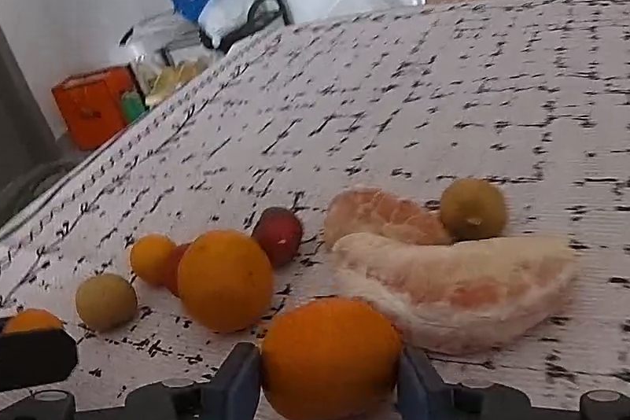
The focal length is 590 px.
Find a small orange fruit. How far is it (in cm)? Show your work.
Location: (226, 270)
Endpoints: (224, 230), (224, 333)
Size in pixels = 333 - 230 = 103 px
Actual size ≈ 3.9 cm
Distance = focal length × actual size / size in pixels = 590 × 3.9 / 103 = 22.3 cm
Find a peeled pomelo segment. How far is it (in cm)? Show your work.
Location: (457, 299)
Endpoints: (342, 291), (565, 295)
Size in pixels = √((565 - 342)² + (295 - 291)²) = 223 px
Actual size ≈ 7.5 cm
Distance = focal length × actual size / size in pixels = 590 × 7.5 / 223 = 19.8 cm
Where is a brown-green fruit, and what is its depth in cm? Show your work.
Location: (474, 210)
Endpoints: (439, 212), (506, 206)
Size in pixels = √((506 - 439)² + (212 - 206)²) = 67 px
Actual size ≈ 2.6 cm
Distance = focal length × actual size / size in pixels = 590 × 2.6 / 67 = 22.9 cm
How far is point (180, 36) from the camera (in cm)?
195.1
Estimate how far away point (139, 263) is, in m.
0.260
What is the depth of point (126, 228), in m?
0.313
